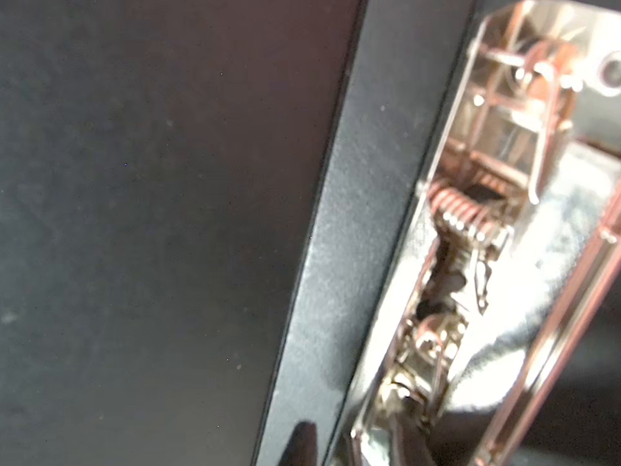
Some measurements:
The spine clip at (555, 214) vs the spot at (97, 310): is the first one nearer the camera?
Yes.

